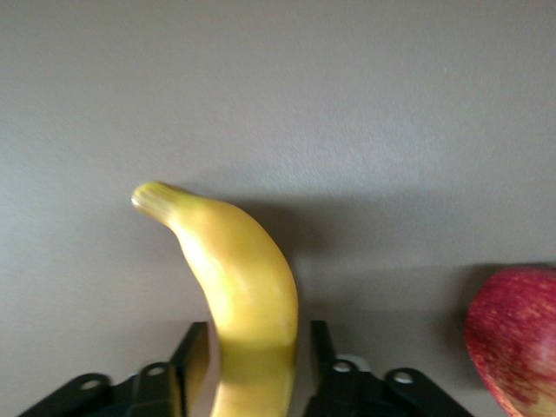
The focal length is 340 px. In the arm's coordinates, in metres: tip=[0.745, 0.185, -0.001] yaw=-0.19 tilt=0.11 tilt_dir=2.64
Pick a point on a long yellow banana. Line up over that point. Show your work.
Long yellow banana: at (240, 268)
Going straight down, the gripper lands at: (259, 339)
Offset right in the image ≈ -0.002 m
Offset up in the image ≈ 0.041 m
Image right, in the arm's axes = (cos(yaw), sin(yaw)) = (cos(-0.19), sin(-0.19)) = (0.982, -0.189)
Image up, in the arm's axes = (-sin(yaw), cos(yaw)) = (0.189, 0.982)
Move = offset right · image right + offset up · image up = -0.002 · (0.982, -0.189) + 0.041 · (0.189, 0.982) = (0.006, 0.041) m
Target = tip + move = (0.745, 0.185) + (0.006, 0.041) = (0.751, 0.226) m
Length of the move = √(0.006² + 0.041²) = 0.041 m
Lined up to begin with (within 0.02 m)? 0.041 ≥ 0.02, so no
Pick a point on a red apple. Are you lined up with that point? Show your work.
Red apple: at (510, 325)
Going straight down, the gripper lands at: (259, 339)
Offset right in the image ≈ 0.099 m
Offset up in the image ≈ 0.021 m
Image right, in the arm's axes = (cos(yaw), sin(yaw)) = (cos(-0.19), sin(-0.19)) = (0.982, -0.189)
Image up, in the arm's axes = (-sin(yaw), cos(yaw)) = (0.189, 0.982)
Move = offset right · image right + offset up · image up = 0.099 · (0.982, -0.189) + 0.021 · (0.189, 0.982) = (0.101, 0.002) m
Target = tip + move = (0.745, 0.185) + (0.101, 0.002) = (0.846, 0.187) m
Length of the move = √(0.101² + 0.002²) = 0.101 m
Lined up (within 0.02 m)? 0.101 ≥ 0.02, so no
